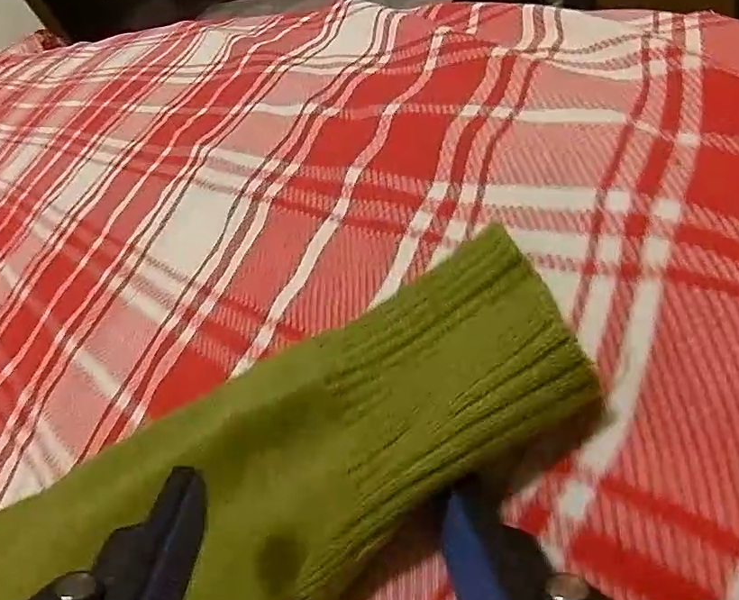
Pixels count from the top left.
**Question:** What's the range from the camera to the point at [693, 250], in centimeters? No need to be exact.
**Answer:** 13 cm.

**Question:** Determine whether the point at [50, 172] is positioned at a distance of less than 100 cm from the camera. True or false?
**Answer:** True.

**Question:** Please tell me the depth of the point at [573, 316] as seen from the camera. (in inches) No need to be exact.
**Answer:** 5 in.

